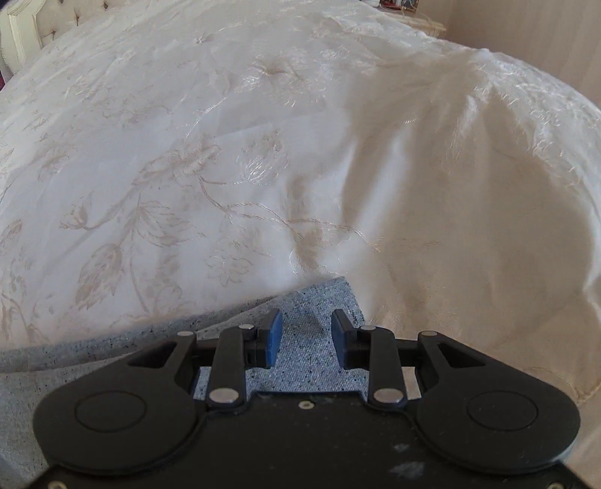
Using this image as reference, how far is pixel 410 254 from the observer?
0.605ft

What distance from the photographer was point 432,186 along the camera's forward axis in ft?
0.664

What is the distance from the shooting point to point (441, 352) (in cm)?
7.2

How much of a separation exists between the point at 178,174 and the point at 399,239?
189 mm

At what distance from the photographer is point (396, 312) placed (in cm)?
17.0

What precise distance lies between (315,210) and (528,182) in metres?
0.170

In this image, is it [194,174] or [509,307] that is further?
[194,174]

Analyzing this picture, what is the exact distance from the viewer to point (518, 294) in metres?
0.145

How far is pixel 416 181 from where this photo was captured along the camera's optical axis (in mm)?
208

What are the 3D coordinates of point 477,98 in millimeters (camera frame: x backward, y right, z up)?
(-204, 163, 143)

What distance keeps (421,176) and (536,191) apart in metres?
0.097

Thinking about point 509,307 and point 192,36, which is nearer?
point 509,307

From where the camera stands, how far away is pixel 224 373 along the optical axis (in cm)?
6.4

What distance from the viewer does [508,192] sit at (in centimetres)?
17.0

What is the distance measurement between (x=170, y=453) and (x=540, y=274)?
0.207 m

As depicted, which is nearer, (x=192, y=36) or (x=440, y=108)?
(x=440, y=108)

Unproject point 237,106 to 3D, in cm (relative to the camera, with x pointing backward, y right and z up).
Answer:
(-27.1, -7.8, 15.4)

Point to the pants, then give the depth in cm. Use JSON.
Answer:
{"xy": [319, 301], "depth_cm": 15.6}
